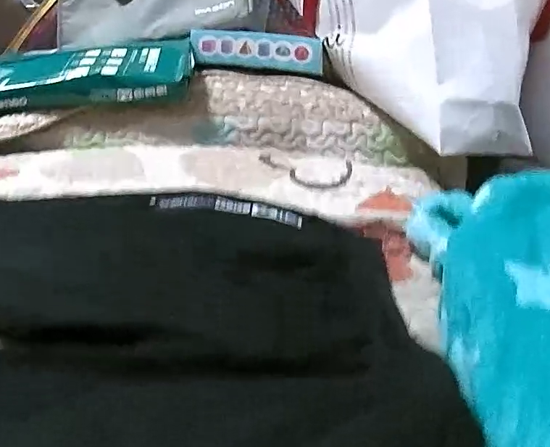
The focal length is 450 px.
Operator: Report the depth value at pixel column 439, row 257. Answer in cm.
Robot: 37.3 cm.
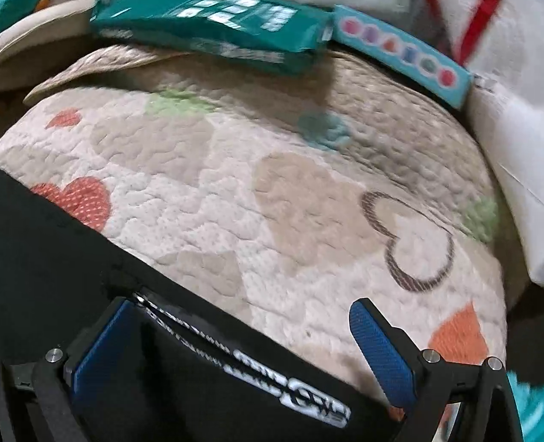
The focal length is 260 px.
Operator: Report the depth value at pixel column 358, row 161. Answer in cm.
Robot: 22.6 cm.
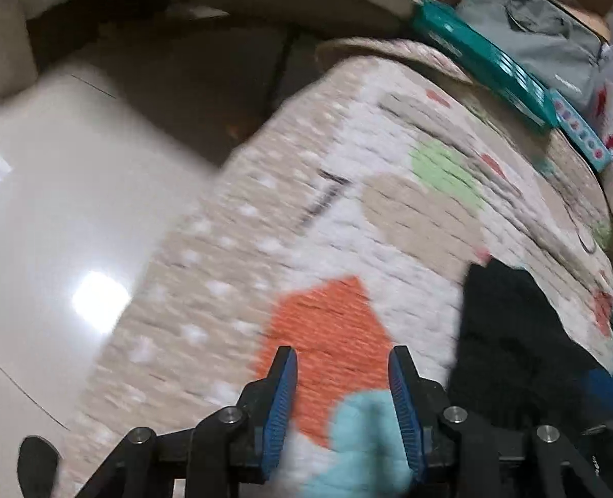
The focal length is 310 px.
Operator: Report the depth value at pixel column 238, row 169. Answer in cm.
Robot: 25.5 cm.
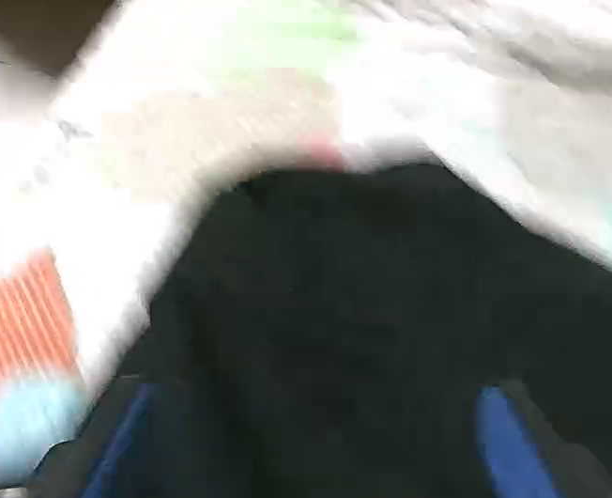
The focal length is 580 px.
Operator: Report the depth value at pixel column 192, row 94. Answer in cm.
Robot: 32.1 cm.
